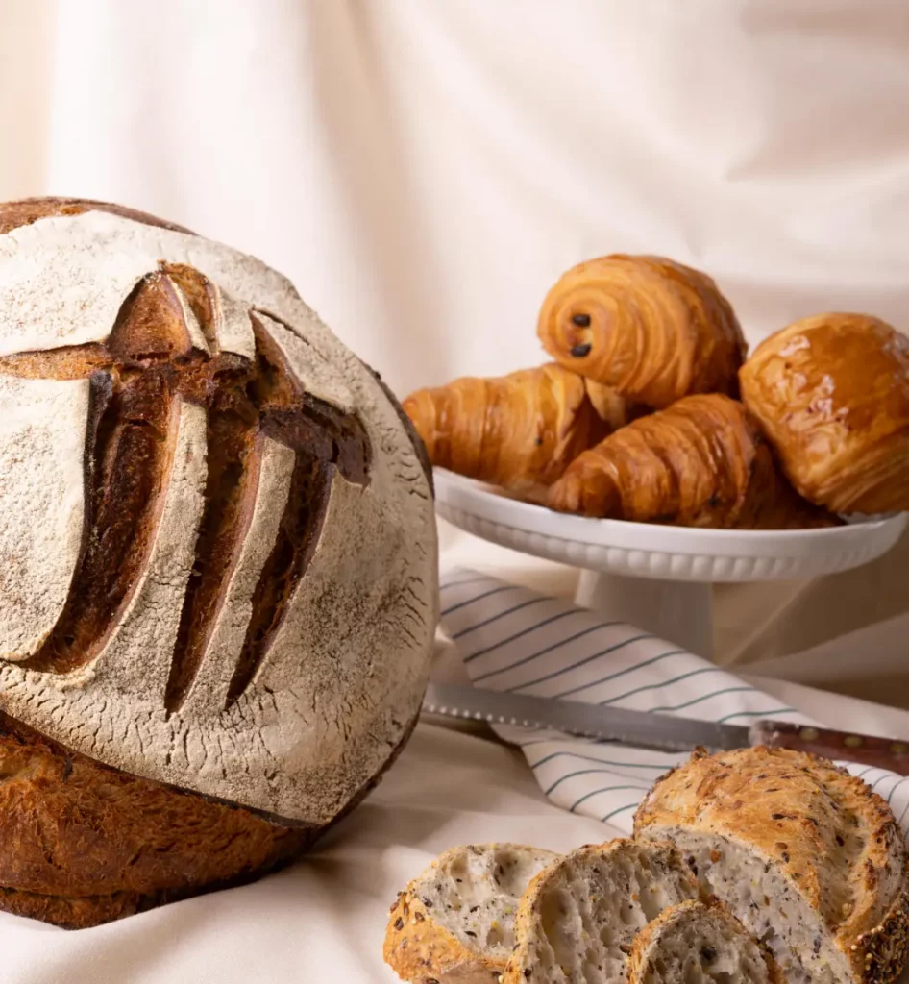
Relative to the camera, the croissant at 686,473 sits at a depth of 93cm.
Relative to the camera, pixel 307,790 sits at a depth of 78cm.
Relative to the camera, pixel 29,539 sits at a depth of 73cm.
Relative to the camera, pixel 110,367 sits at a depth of 76cm.
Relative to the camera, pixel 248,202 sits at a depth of 124cm.
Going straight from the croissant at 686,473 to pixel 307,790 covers 26cm.
